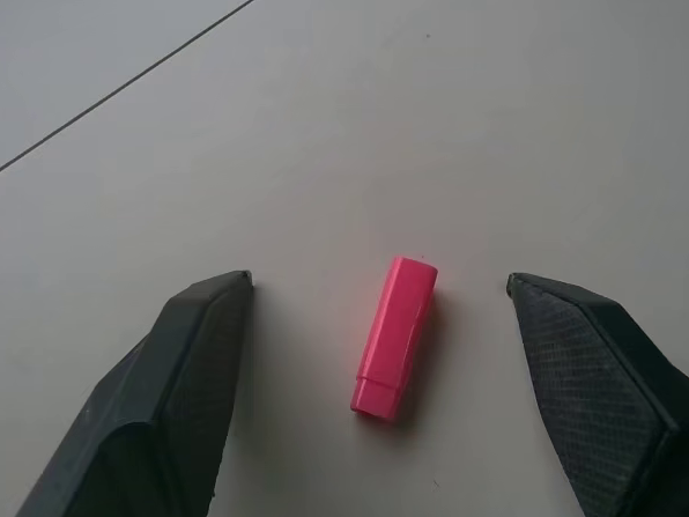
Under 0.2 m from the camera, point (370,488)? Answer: Yes.
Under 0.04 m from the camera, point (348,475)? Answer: No.
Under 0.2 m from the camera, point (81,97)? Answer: Yes.
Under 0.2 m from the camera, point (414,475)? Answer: Yes.
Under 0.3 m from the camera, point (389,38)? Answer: Yes.
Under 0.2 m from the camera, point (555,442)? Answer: Yes.
